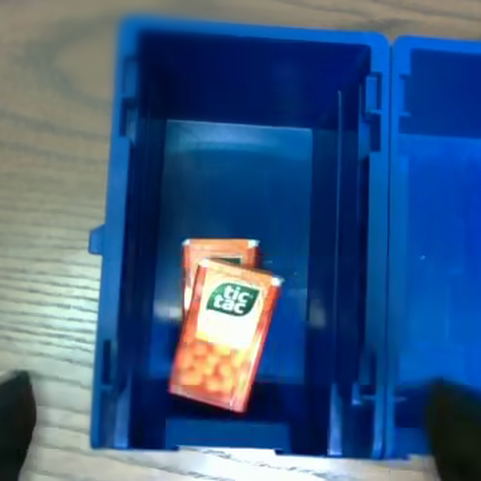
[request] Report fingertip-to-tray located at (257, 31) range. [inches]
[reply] approximately 5.1 inches
